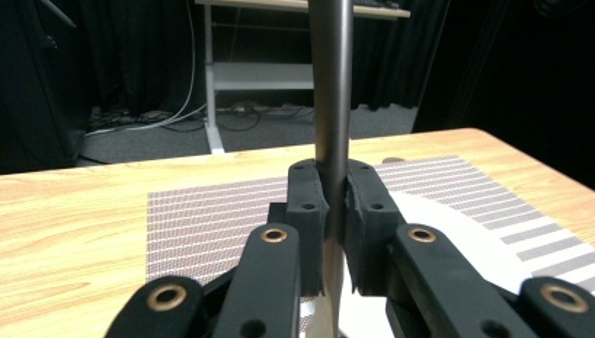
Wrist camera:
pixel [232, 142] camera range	1.72 metres
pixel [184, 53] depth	1.76 metres
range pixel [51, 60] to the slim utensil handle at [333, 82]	1.46 metres
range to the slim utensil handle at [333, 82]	0.09 metres
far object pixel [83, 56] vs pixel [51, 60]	Pixel [83, 56]
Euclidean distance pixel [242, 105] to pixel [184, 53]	0.49 metres
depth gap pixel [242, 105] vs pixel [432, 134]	1.54 metres
